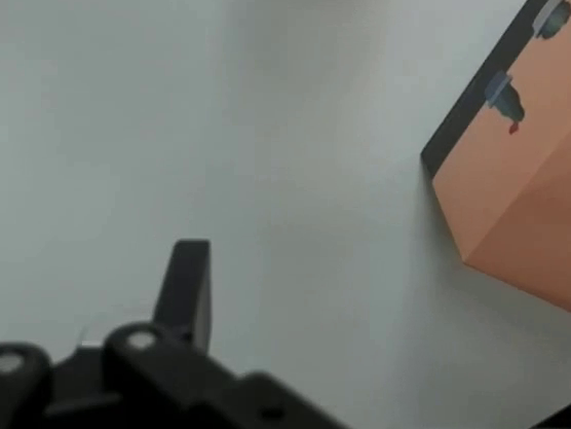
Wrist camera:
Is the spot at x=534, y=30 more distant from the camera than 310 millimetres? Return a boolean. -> True
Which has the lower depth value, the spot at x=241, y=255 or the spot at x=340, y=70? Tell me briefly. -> Looks like the spot at x=340, y=70.
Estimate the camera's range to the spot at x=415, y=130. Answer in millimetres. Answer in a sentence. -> It's about 478 millimetres away.
